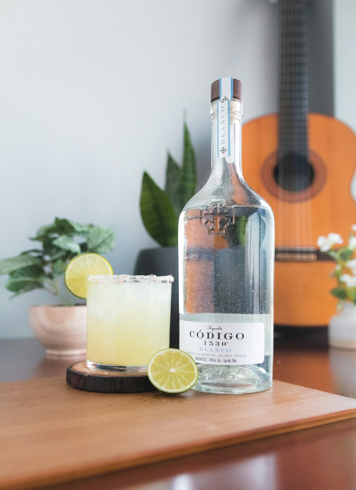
What's the span of the dark plant pot at 163,267 along its longest direction, in m? Roughly is fine. Leave out the unit.
0.14
Can the hand, opened 0.05 meters, get around the clear glass bottle at 227,267? Reply YES or NO.
NO
Let's figure out how wide the lime slice at 172,371 is. Use m. Roughly is fine. Leave out the unit.
0.05
The terracotta pot at 60,329 width, in m? Roughly is fine. Leave out the unit.
0.09
What depth does the camera see the clear glass bottle at 227,267 at, in m? Roughly is fine. Leave out the unit.
0.64
